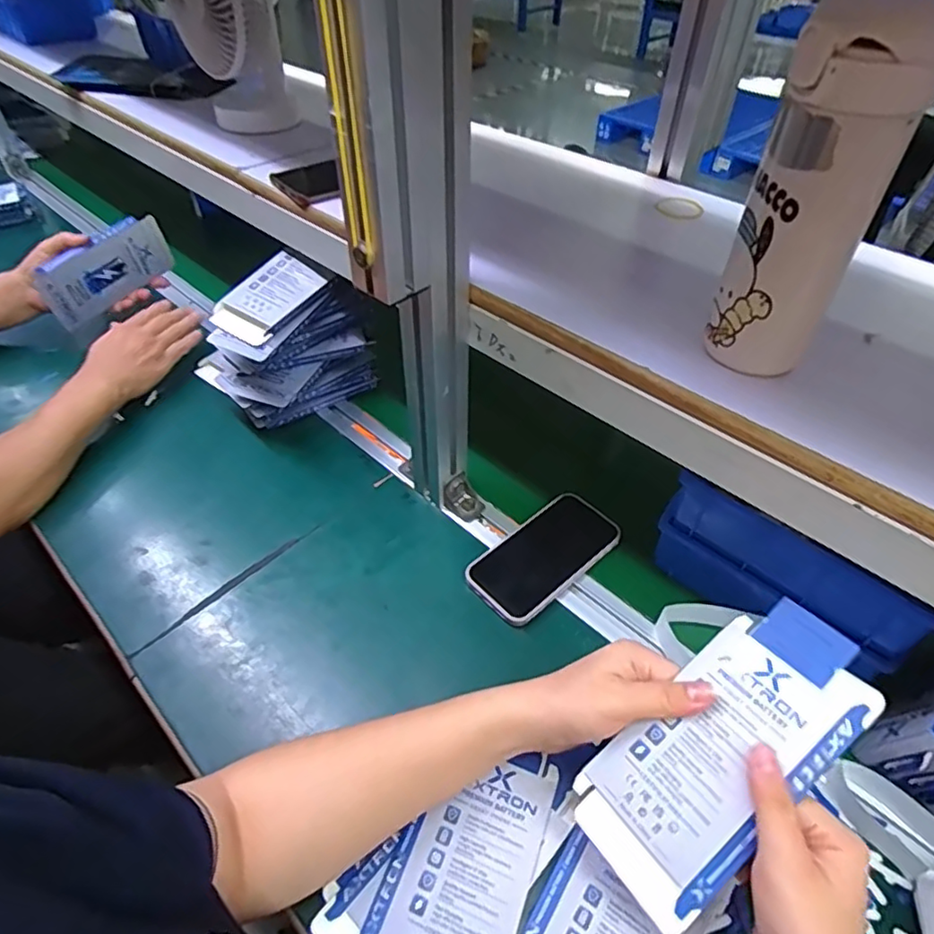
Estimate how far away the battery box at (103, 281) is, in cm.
79.7
